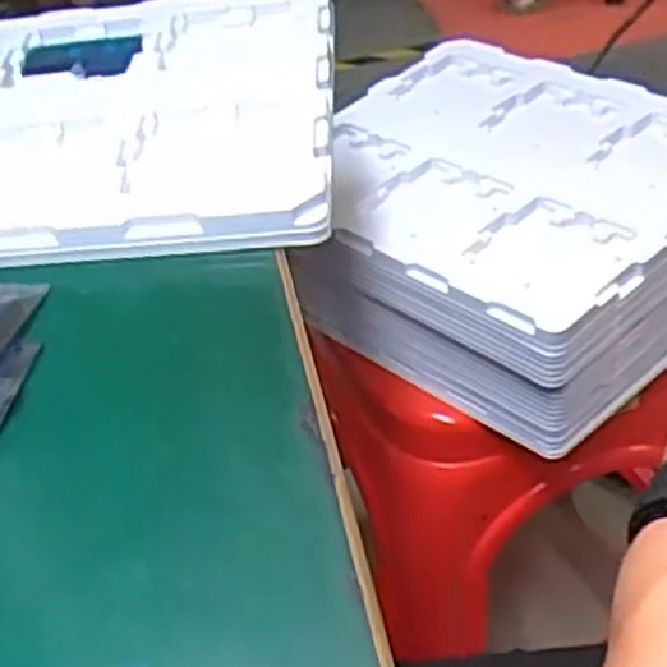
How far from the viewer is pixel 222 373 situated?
15.02 inches

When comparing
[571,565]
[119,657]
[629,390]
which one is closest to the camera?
[119,657]

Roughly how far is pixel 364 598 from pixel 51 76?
419 millimetres

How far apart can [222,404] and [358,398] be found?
0.410 metres

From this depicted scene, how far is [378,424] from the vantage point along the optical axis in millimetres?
755

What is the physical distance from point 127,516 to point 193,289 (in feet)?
0.454

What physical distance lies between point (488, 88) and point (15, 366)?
58.2 cm

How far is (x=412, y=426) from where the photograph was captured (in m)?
0.737

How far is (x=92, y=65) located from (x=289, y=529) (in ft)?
1.211

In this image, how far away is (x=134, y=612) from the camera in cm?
29.2

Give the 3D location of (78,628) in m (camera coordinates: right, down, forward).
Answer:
(-0.081, 0.094, 0.288)

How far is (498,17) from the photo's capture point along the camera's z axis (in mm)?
2293

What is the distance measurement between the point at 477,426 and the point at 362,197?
7.75 inches

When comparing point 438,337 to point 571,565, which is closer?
point 438,337

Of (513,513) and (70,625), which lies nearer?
(70,625)

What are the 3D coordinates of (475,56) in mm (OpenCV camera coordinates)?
(124, -244, 877)

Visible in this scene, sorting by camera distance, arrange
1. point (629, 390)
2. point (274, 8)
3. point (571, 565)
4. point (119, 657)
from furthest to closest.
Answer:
1. point (571, 565)
2. point (629, 390)
3. point (274, 8)
4. point (119, 657)

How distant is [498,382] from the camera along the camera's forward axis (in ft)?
2.154

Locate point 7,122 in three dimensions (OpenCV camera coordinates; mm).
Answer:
(-182, -118, 521)

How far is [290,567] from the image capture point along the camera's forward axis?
0.993 ft

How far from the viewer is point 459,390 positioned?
700 millimetres

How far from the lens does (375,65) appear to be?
2321 mm

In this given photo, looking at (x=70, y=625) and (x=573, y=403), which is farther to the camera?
(x=573, y=403)
